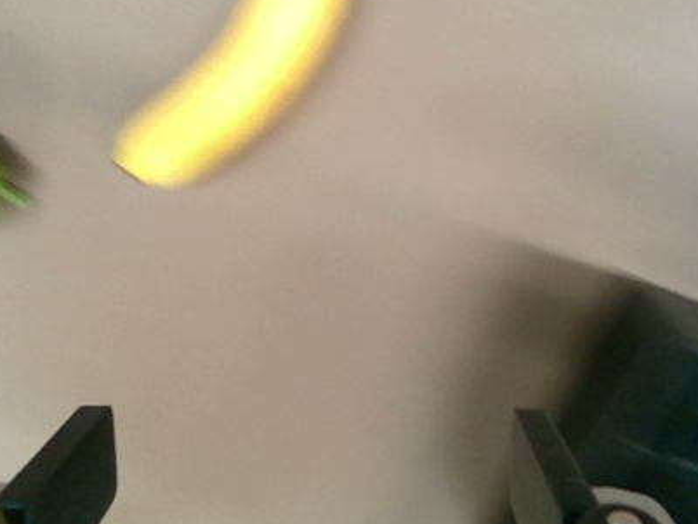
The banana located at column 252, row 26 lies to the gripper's left.
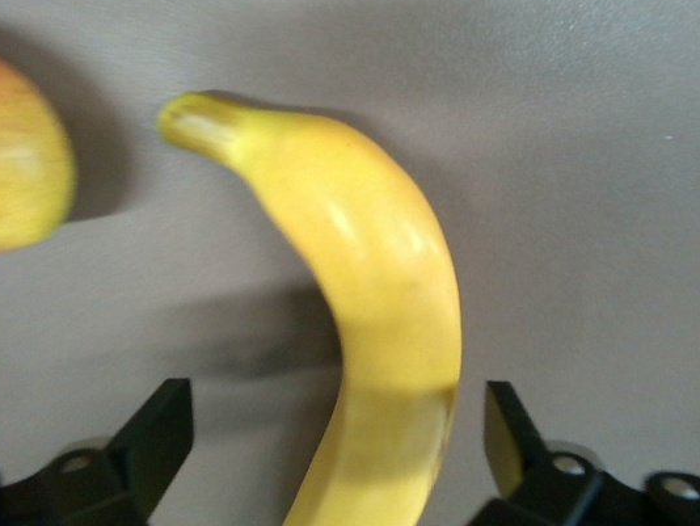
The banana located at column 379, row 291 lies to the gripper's right.
